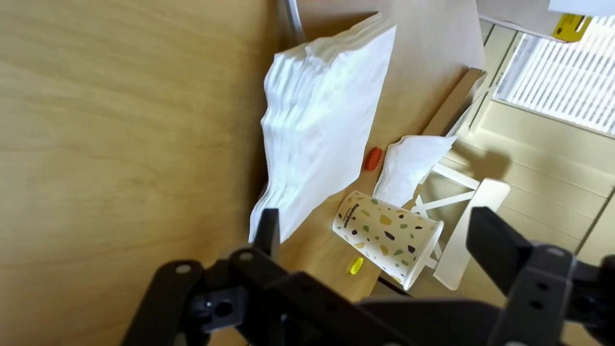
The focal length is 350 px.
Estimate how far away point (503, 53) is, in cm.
136.8
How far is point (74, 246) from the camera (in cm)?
15.9
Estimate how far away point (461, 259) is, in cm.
129.5
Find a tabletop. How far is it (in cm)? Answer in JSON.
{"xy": [120, 120], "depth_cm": 15.1}
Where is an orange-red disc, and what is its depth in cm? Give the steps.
Pixel: (373, 158)
Edges: (367, 170), (378, 147)
Size in pixels = √((378 − 367)² + (170 − 147)²) = 25 px
Physical size ≈ 3.2 cm
Depth = focal length × physical size ÷ size in pixels = 350 × 3.2 ÷ 25 = 44.8 cm
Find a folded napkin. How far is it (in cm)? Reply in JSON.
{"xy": [412, 163], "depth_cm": 54.6}
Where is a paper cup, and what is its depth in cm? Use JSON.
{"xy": [387, 235], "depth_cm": 38.6}
